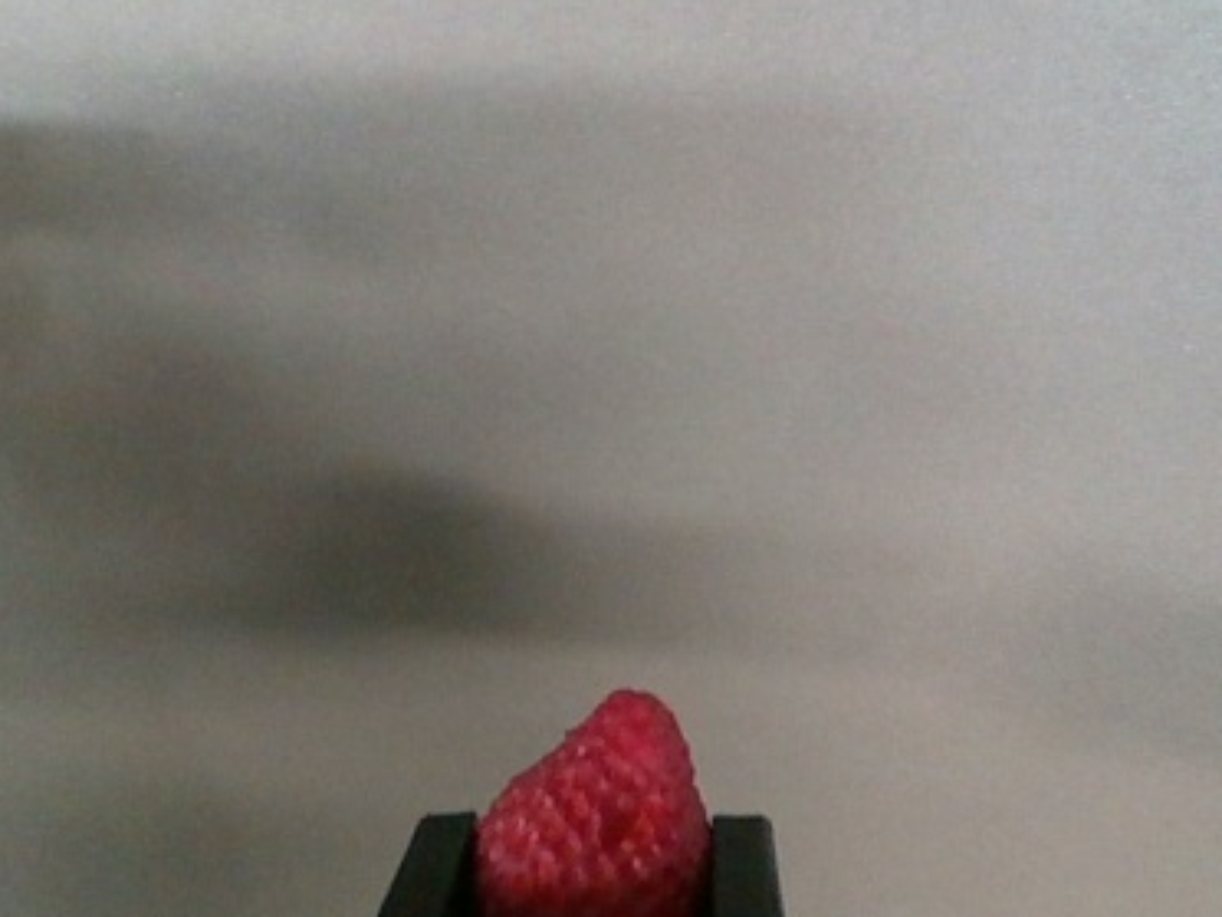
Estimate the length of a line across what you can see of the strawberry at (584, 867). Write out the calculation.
Physical span ≈ 2.7 cm
Edges: (477, 867), (707, 867)
Span in pixels = 707 - 477 = 230 px
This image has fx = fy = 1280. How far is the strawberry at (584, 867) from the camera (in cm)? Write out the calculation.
Depth = focal length · physical span / span in pixels = 1280 · 2.7 / 230 = 15.0 cm
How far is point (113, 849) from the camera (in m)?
0.320
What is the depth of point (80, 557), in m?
0.297
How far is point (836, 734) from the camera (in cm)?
28.6
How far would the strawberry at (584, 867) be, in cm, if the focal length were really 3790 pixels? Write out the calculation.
Depth = focal length · physical span / span in pixels = 3790 · 2.7 / 230 = 44.5 cm
